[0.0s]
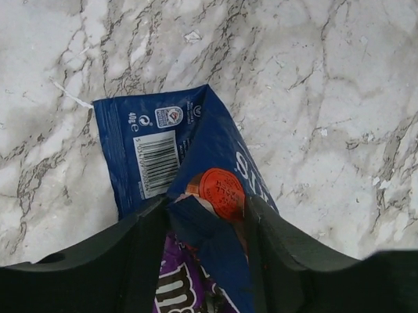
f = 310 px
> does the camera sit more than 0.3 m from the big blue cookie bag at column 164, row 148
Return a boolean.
False
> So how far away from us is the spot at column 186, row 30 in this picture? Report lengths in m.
The distance from the camera to the spot at column 186, row 30 is 0.208 m.
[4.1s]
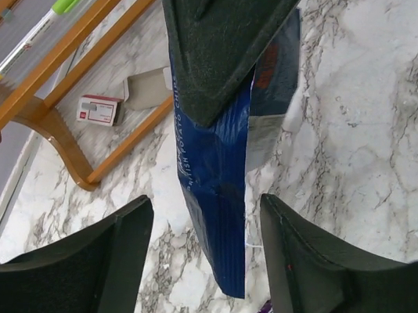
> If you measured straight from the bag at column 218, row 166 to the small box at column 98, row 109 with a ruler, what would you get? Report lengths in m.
The real-world distance between the bag at column 218, row 166 and the small box at column 98, row 109 is approximately 0.380 m.
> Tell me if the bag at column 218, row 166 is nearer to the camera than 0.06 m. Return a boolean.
False
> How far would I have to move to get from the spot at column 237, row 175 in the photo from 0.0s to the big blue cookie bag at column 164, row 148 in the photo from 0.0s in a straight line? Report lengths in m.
Straight-line distance, the spot at column 237, row 175 in the photo from 0.0s to the big blue cookie bag at column 164, row 148 in the photo from 0.0s: 0.062 m.
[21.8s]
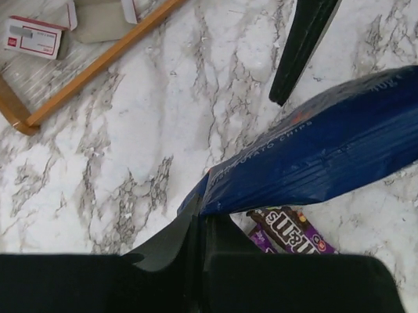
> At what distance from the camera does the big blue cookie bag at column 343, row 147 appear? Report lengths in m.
The range from the camera to the big blue cookie bag at column 343, row 147 is 0.092 m.
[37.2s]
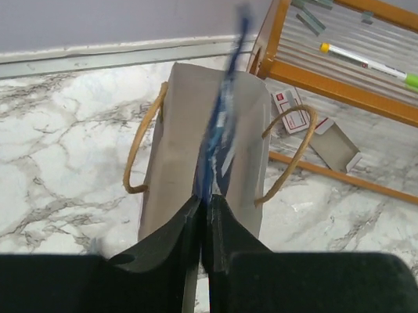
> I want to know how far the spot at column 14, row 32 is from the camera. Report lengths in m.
The z-distance from the camera to the spot at column 14, row 32 is 0.427 m.
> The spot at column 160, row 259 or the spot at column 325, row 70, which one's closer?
Between the spot at column 325, row 70 and the spot at column 160, row 259, the one more in the foreground is the spot at column 160, row 259.
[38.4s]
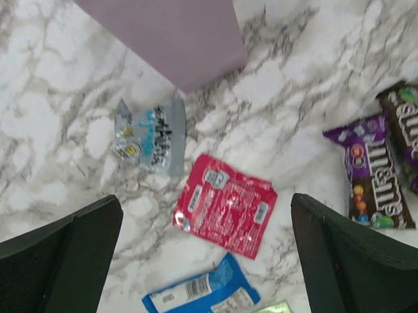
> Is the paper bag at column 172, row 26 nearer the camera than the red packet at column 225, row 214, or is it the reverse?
Between the paper bag at column 172, row 26 and the red packet at column 225, row 214, the lens is nearest to the paper bag.
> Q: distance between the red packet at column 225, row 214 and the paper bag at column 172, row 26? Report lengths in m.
The straight-line distance between the red packet at column 225, row 214 and the paper bag at column 172, row 26 is 0.199 m.
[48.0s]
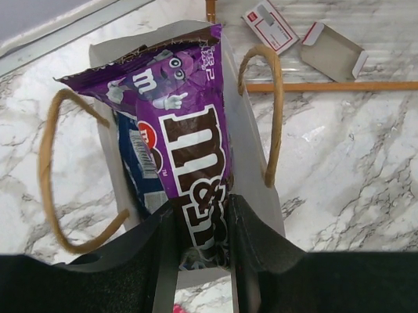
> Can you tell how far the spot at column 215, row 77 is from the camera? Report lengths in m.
Measured from the camera, the spot at column 215, row 77 is 0.116 m away.
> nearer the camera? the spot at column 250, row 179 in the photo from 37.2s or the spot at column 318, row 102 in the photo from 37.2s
In the depth comparison of the spot at column 250, row 179 in the photo from 37.2s and the spot at column 318, row 102 in the photo from 37.2s, the closer one is the spot at column 250, row 179 in the photo from 37.2s.
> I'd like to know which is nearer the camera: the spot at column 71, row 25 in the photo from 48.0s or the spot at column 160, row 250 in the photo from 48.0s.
Of the spot at column 160, row 250 in the photo from 48.0s and the spot at column 71, row 25 in the photo from 48.0s, the one nearer the lens is the spot at column 160, row 250 in the photo from 48.0s.
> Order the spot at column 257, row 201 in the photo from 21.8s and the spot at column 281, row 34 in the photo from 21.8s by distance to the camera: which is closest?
In the comparison between the spot at column 257, row 201 in the photo from 21.8s and the spot at column 281, row 34 in the photo from 21.8s, the closer to the camera is the spot at column 257, row 201 in the photo from 21.8s.
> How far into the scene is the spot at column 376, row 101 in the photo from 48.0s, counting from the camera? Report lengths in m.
The depth of the spot at column 376, row 101 in the photo from 48.0s is 0.394 m.
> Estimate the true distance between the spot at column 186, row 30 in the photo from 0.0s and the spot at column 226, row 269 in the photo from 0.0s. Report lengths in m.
Measured in 3D, the distance from the spot at column 186, row 30 in the photo from 0.0s to the spot at column 226, row 269 in the photo from 0.0s is 0.153 m.
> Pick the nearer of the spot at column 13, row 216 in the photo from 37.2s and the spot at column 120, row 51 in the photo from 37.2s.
Of the spot at column 13, row 216 in the photo from 37.2s and the spot at column 120, row 51 in the photo from 37.2s, the one in front from the camera's view is the spot at column 13, row 216 in the photo from 37.2s.
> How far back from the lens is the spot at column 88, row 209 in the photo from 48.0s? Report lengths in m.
The distance between the lens and the spot at column 88, row 209 in the photo from 48.0s is 0.380 m.
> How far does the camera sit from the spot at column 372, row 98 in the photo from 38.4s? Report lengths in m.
The camera sees the spot at column 372, row 98 in the photo from 38.4s at a depth of 0.311 m.
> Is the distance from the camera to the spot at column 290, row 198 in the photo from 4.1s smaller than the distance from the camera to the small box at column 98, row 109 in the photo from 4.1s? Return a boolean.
True
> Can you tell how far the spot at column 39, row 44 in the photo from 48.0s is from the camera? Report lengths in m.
The spot at column 39, row 44 in the photo from 48.0s is at a depth of 0.415 m.
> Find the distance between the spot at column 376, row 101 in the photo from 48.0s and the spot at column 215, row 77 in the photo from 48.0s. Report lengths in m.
The segment joining the spot at column 376, row 101 in the photo from 48.0s and the spot at column 215, row 77 in the photo from 48.0s has a length of 0.356 m.
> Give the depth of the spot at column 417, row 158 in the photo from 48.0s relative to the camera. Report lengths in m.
Looking through the camera, the spot at column 417, row 158 in the photo from 48.0s is about 0.383 m away.
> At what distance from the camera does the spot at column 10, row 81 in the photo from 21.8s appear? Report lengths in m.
Seen from the camera, the spot at column 10, row 81 in the photo from 21.8s lies at a depth of 0.407 m.
